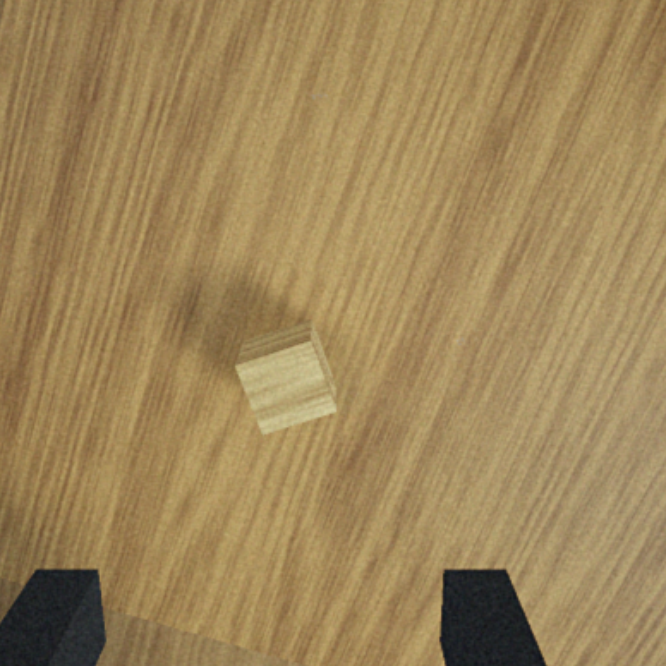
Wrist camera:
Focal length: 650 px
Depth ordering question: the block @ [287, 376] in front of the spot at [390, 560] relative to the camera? yes
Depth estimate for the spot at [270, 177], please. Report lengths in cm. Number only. 21.6
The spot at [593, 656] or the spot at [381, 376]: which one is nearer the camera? spot at [381, 376]
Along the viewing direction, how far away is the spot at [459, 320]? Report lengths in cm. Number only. 23.2
